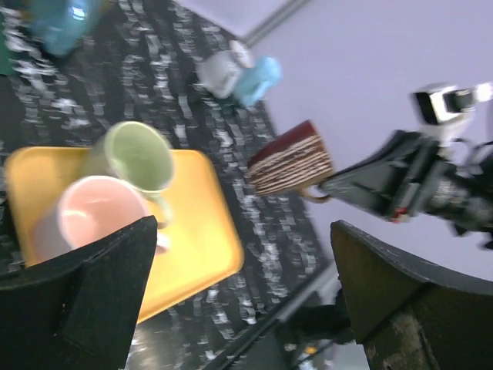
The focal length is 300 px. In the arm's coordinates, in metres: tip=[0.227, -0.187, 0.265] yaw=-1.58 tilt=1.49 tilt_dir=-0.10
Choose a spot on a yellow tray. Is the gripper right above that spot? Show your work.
Yellow tray: at (204, 254)
Where the gripper would land: (51, 302)
Offset right in the image ≈ 0.191 m
Offset up in the image ≈ 0.107 m
Image right, in the arm's axes = (cos(yaw), sin(yaw)) = (cos(-1.58), sin(-1.58)) = (-0.009, -1.000)
Image up, in the arm's axes = (-sin(yaw), cos(yaw)) = (1.000, -0.009)
Move = offset right × image right + offset up × image up = 0.191 × (-0.009, -1.000) + 0.107 × (1.000, -0.009) = (0.105, -0.192) m
Goal = tip + move = (0.227, -0.187) + (0.105, -0.192) = (0.332, -0.379) m
Length of the move = √(0.105² + (-0.192)²) = 0.219 m
Lined up (within 0.02 m)? 0.219 ≥ 0.02, so no
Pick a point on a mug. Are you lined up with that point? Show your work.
Mug: at (295, 161)
Where the gripper would land: (51, 302)
Offset right in the image ≈ 0.116 m
Offset up in the image ≈ 0.130 m
Image right, in the arm's axes = (cos(yaw), sin(yaw)) = (cos(-1.58), sin(-1.58)) = (-0.009, -1.000)
Image up, in the arm's axes = (-sin(yaw), cos(yaw)) = (1.000, -0.009)
Move = offset right × image right + offset up × image up = 0.116 × (-0.009, -1.000) + 0.130 × (1.000, -0.009) = (0.129, -0.117) m
Goal = tip + move = (0.227, -0.187) + (0.129, -0.117) = (0.356, -0.304) m
Length of the move = √(0.129² + (-0.117)²) = 0.174 m
Lined up (within 0.02 m)? 0.174 ≥ 0.02, so no
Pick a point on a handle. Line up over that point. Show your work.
Handle: at (317, 200)
Where the gripper would land: (51, 302)
Offset right in the image ≈ 0.181 m
Offset up in the image ≈ 0.119 m
Image right, in the arm's axes = (cos(yaw), sin(yaw)) = (cos(-1.58), sin(-1.58)) = (-0.009, -1.000)
Image up, in the arm's axes = (-sin(yaw), cos(yaw)) = (1.000, -0.009)
Move = offset right × image right + offset up × image up = 0.181 × (-0.009, -1.000) + 0.119 × (1.000, -0.009) = (0.117, -0.182) m
Goal = tip + move = (0.227, -0.187) + (0.117, -0.182) = (0.344, -0.369) m
Length of the move = √(0.117² + (-0.182)²) = 0.216 m
Lined up before the move (within 0.02 m)? 0.216 ≥ 0.02, so no
